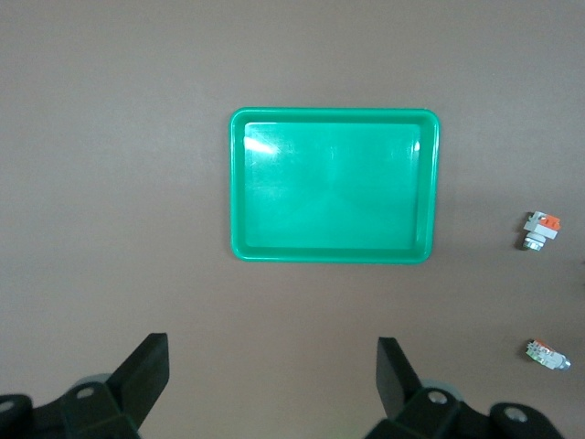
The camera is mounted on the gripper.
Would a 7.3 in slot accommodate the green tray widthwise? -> nope
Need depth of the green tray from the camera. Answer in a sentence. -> The green tray has a depth from the camera of 23.7 in.
